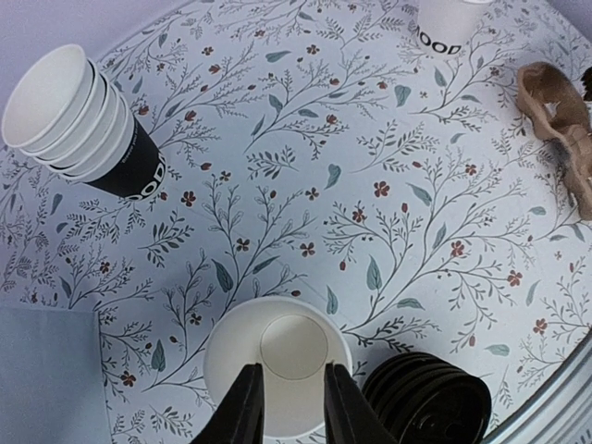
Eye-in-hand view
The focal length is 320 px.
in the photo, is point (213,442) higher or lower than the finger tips lower
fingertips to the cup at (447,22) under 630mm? yep
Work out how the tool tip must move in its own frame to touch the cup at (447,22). right by 168mm / up by 163mm / forward by 277mm
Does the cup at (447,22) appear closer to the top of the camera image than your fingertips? yep
